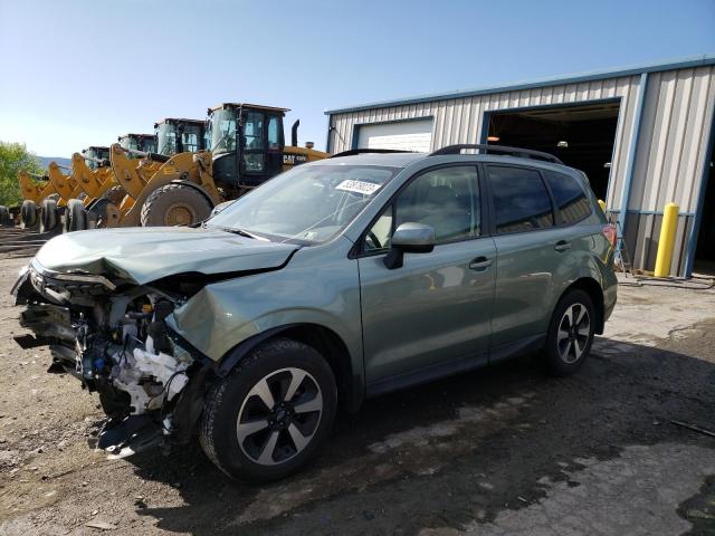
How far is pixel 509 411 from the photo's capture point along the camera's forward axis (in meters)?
3.94

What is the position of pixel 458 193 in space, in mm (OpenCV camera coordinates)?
(726, -533, 3795)

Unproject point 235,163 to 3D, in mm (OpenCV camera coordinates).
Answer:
(-2881, -2460, 12453)

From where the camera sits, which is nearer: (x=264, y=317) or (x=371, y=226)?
(x=264, y=317)

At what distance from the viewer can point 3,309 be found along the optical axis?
249 inches

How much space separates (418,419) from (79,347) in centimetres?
221

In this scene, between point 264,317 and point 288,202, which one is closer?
point 264,317

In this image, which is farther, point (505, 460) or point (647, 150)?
point (647, 150)

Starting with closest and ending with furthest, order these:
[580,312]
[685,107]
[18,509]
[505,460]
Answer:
[18,509]
[505,460]
[580,312]
[685,107]

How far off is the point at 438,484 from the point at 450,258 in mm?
1405

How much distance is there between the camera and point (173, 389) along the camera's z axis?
2527 millimetres

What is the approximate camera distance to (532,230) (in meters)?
4.20

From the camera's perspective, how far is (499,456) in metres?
3.24

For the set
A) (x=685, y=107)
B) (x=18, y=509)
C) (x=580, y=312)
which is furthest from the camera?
(x=685, y=107)

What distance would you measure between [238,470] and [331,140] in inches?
702

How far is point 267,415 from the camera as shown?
279 cm

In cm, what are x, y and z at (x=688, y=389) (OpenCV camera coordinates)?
(288, 105, 459)

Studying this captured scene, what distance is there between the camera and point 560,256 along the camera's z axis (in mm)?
4344

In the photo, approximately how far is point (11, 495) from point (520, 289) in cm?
343

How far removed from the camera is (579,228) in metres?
4.63

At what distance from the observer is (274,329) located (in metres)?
2.73

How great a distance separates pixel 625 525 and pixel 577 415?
1367 mm

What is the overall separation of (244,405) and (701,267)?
1693 cm
